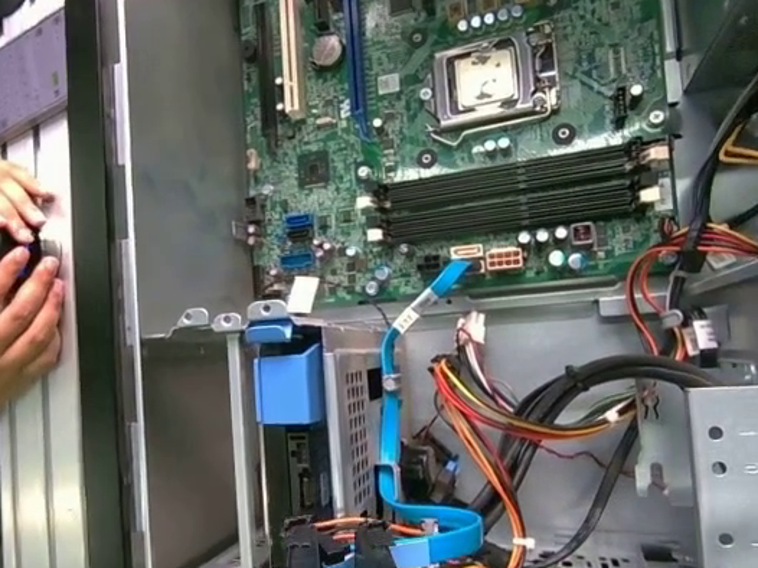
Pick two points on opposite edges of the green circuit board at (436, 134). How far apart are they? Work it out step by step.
Physical size ≈ 25.0 cm
Edge pixels: (246, 144), (667, 124)
Size in pixels = √((667 − 246)² + (144 − 124)²) = 421 px
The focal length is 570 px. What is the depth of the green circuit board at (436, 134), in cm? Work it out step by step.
Depth = focal length × physical size / size in pixels = 570 × 25.0 / 421 = 33.8 cm
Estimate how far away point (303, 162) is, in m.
0.376
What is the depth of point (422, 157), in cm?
34.5
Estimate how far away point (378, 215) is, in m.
0.346
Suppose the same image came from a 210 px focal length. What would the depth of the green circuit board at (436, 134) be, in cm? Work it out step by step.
Depth = focal length × physical size / size in pixels = 210 × 25.0 / 421 = 12.5 cm
